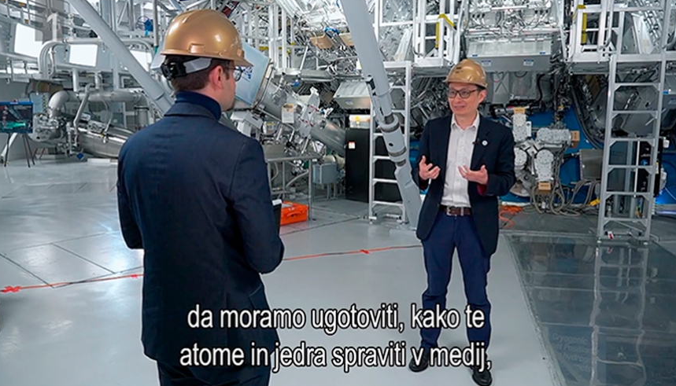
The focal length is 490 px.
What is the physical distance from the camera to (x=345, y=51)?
27.8 ft

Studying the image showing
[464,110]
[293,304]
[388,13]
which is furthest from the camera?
[388,13]

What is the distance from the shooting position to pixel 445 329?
11.2 ft

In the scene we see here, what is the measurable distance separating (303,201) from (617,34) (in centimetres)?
513

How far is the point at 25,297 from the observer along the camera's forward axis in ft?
12.9

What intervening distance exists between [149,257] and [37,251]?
4.62m

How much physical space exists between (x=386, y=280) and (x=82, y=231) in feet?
13.3

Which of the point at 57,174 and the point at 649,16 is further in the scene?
the point at 57,174

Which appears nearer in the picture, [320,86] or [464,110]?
[464,110]

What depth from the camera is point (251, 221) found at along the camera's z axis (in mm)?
1340

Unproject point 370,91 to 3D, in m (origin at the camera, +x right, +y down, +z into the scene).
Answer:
(0.30, -0.93, 4.47)

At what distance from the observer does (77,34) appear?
12.2 m

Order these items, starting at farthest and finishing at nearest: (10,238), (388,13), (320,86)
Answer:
(320,86), (388,13), (10,238)

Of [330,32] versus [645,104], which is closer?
[645,104]

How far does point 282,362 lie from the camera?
2.98m

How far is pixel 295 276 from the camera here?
4513 millimetres

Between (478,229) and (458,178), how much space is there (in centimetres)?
30

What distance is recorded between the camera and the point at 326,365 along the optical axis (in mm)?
2956

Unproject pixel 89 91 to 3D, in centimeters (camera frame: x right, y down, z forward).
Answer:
(-610, -249, 1193)

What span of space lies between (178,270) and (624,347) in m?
3.05

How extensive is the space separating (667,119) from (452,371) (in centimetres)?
630

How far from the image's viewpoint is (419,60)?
6.21 m

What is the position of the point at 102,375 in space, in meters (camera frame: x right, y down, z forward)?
(-1.36, 1.06, 2.82)
